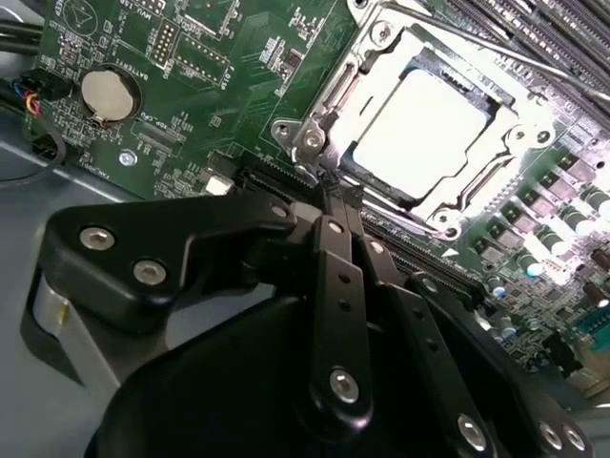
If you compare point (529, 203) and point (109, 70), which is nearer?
point (109, 70)

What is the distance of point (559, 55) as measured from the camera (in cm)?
13.9

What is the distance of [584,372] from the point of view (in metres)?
0.196

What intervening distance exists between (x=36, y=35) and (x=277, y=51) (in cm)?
10.0

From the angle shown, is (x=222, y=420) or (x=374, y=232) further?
(x=374, y=232)

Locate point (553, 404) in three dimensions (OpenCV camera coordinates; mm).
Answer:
(57, 40, 85)

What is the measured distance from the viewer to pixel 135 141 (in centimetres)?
16.3

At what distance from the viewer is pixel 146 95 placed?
0.152m

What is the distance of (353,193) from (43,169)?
0.123 m

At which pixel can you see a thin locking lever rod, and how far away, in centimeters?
(486, 46), 13.8 centimeters

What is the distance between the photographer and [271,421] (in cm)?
6.1

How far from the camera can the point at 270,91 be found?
0.150 m

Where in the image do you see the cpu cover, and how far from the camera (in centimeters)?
(355, 85), 14.2 centimeters

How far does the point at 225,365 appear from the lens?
0.067 m

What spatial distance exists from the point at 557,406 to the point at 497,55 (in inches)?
4.70

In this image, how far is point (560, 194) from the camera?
163 mm

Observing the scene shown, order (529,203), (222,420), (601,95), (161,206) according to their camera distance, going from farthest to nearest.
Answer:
(529,203)
(601,95)
(161,206)
(222,420)

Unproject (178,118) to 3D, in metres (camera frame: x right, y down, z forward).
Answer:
(-0.052, -0.045, 0.157)

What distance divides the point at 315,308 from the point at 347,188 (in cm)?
8.7
